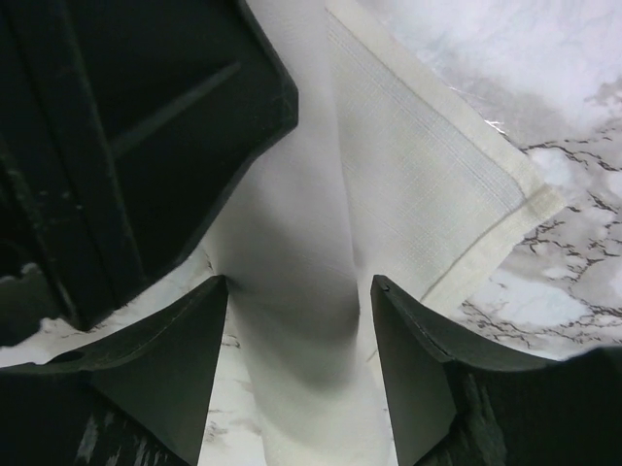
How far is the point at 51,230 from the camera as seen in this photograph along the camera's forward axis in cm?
4.4

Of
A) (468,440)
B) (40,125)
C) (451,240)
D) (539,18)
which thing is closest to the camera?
(40,125)

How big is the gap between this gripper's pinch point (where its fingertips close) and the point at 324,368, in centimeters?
4.8

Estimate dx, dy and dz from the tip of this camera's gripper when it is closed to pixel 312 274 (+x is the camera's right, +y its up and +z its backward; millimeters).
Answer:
(6, 4, -5)

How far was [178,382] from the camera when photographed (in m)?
0.096

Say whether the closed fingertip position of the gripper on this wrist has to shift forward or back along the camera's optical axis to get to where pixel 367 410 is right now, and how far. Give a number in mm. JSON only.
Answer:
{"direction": "forward", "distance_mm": 45}

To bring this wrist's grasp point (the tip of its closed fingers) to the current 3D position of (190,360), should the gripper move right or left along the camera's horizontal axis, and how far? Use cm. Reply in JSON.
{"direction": "left", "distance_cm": 2.8}

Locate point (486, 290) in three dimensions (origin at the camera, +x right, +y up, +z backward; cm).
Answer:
(8.0, -2.6, -17.6)

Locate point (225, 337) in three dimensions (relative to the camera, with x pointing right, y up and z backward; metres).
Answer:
(-0.042, -0.049, -0.183)

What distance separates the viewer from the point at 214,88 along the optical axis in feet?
0.249

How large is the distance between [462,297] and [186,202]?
0.146m

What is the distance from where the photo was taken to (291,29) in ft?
0.414

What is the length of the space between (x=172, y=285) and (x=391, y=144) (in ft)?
0.367

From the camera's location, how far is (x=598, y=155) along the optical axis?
15.0 centimetres

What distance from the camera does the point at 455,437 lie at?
0.065 metres

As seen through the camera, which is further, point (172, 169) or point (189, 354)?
point (189, 354)

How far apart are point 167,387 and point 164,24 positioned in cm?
7.7

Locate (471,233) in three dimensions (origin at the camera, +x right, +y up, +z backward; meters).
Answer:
(0.068, 0.001, -0.163)

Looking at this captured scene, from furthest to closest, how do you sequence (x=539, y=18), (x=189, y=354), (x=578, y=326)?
(x=578, y=326)
(x=539, y=18)
(x=189, y=354)

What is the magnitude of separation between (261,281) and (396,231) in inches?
2.35

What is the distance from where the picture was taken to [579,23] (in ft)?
0.426

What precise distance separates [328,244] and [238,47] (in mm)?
86

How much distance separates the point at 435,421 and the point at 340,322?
9.2 cm

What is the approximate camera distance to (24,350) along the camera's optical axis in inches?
7.22

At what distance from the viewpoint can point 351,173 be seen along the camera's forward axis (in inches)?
5.91

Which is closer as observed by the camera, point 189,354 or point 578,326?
point 189,354

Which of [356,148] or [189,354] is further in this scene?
[356,148]
